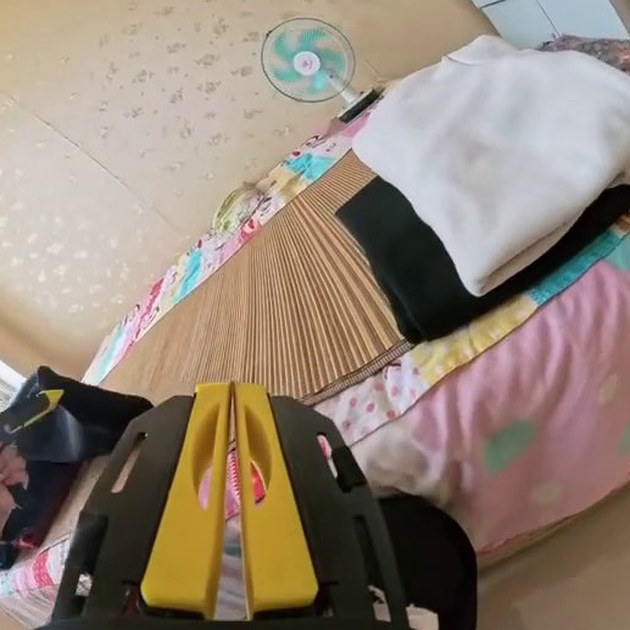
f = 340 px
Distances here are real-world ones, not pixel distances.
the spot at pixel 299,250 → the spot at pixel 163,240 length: 1523mm
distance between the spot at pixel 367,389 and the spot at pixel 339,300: 196mm
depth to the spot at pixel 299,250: 804mm
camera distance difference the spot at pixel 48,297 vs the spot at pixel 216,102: 289mm
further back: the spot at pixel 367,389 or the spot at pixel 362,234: the spot at pixel 362,234
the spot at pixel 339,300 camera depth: 540mm
